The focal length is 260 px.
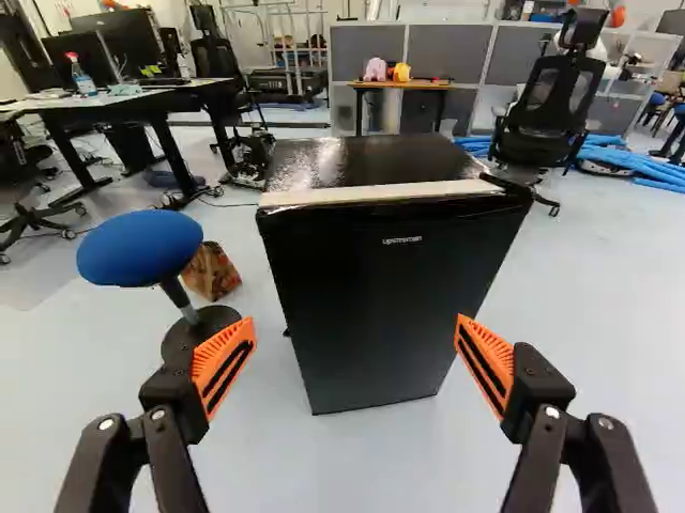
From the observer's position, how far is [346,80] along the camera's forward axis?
9.100 ft

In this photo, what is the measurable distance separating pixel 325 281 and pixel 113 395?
3.412 feet

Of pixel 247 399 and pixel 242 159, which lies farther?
pixel 242 159

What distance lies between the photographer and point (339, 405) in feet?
2.725

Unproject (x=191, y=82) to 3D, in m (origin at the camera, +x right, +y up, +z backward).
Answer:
(-1.095, 1.252, -1.695)

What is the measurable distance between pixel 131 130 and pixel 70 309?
2.261 metres

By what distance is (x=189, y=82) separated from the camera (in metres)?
1.692

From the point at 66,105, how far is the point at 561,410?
6.921 ft

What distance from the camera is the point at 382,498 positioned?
696 millimetres

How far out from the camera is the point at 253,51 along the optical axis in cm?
549.7

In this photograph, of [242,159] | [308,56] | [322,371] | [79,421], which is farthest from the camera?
[308,56]

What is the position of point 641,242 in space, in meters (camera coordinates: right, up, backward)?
(1.880, 0.167, -1.608)

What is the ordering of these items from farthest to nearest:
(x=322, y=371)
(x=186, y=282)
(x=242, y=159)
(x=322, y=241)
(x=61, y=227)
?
(x=242, y=159) > (x=61, y=227) > (x=186, y=282) > (x=322, y=371) > (x=322, y=241)

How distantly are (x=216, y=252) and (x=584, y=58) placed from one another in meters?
2.054

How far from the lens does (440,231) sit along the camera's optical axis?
42.8 centimetres

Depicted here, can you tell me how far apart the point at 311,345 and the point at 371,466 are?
472 mm

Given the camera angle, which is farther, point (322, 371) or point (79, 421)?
point (79, 421)

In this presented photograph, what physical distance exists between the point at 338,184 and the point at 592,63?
1.744 m

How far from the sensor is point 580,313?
3.854 ft

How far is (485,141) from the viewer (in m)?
2.760

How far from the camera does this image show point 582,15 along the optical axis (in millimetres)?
1146

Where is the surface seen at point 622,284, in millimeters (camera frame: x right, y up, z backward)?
(1424, -91, -1317)
